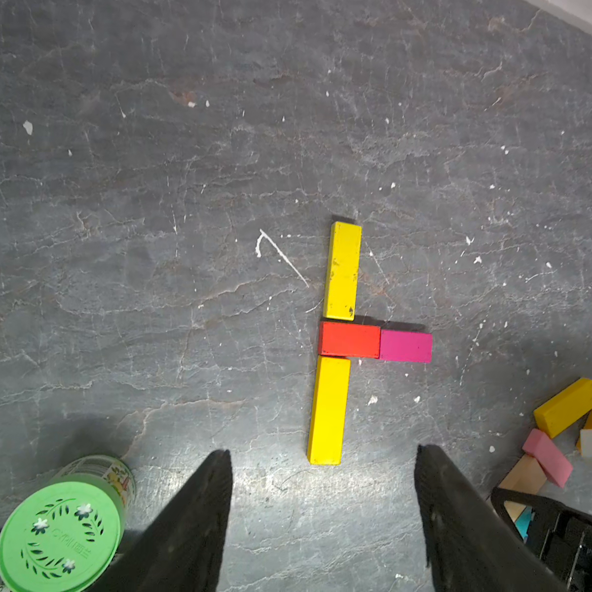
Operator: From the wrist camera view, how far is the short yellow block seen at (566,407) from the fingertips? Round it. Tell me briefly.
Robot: It measures 42 cm.
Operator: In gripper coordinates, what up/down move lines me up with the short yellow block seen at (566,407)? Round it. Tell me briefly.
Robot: It's 21 cm down.
